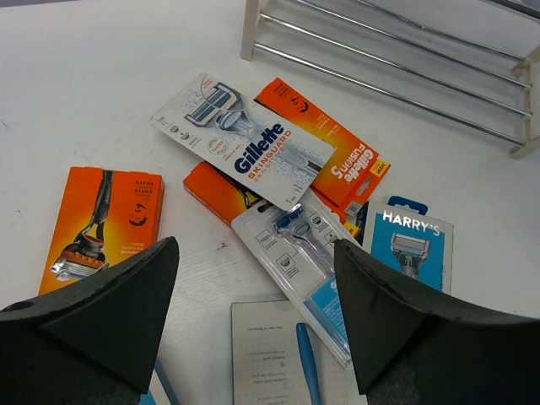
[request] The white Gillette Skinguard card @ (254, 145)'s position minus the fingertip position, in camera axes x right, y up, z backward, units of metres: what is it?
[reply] (-0.011, 0.087, -0.235)
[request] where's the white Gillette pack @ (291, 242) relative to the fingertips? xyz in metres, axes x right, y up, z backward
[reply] (0.031, -0.023, -0.217)
